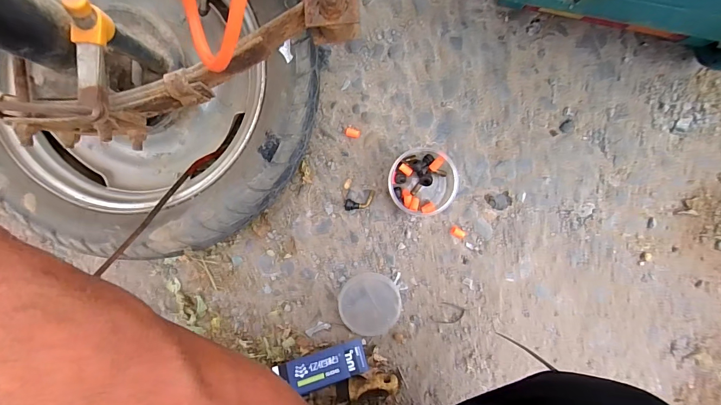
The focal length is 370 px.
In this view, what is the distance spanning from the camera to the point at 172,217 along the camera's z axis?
425 millimetres

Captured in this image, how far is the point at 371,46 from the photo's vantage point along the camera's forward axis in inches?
19.67

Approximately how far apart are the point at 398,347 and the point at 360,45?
410 millimetres

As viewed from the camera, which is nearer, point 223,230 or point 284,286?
point 223,230

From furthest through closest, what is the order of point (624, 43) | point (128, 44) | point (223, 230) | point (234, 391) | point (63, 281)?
point (624, 43), point (223, 230), point (128, 44), point (234, 391), point (63, 281)

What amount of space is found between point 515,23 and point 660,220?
32.0 centimetres

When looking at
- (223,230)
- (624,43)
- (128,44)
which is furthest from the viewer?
(624,43)

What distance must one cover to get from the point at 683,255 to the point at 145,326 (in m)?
0.62

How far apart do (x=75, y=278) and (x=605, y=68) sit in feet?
1.93

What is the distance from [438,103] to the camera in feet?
1.62

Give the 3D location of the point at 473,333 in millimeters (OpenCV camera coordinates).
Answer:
(151, 176, 498)

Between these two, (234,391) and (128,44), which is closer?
(234,391)

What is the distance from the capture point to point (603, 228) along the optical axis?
1.608 feet

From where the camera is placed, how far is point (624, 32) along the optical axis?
0.48 m

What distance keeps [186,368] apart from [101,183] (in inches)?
15.28

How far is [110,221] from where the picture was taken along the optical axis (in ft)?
1.39

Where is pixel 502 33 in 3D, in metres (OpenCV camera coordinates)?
(0.187, -0.222, 0.490)

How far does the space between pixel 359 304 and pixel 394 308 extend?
5.1 centimetres

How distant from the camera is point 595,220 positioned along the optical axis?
0.49 metres

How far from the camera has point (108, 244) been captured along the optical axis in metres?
0.42

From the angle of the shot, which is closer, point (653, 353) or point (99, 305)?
point (99, 305)

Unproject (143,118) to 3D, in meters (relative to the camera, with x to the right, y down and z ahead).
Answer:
(-0.219, -0.084, 0.376)

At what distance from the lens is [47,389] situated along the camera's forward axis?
13.3cm
